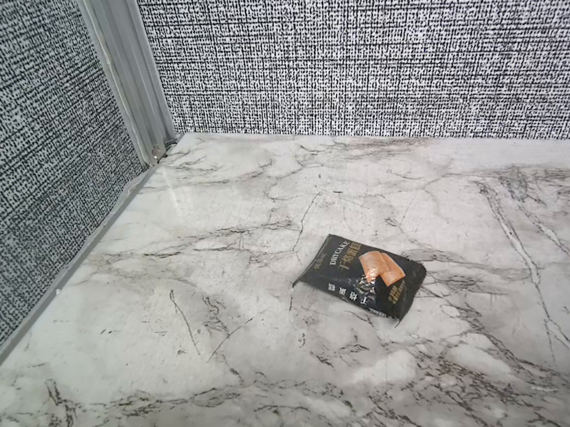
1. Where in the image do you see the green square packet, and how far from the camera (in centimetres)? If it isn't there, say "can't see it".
can't see it
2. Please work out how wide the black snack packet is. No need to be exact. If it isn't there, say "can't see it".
Approx. 4 cm
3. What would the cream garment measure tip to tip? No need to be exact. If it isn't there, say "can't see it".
can't see it
